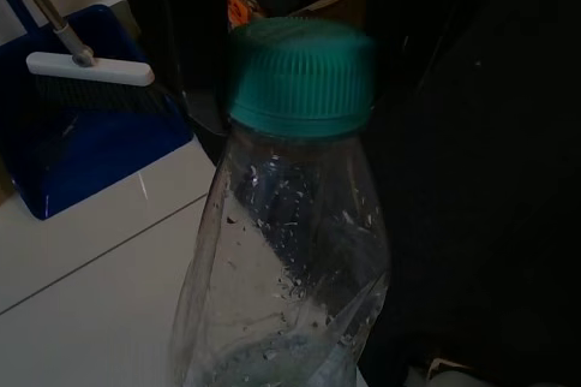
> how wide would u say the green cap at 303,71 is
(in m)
0.025 m
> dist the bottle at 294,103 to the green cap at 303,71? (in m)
0.006 m
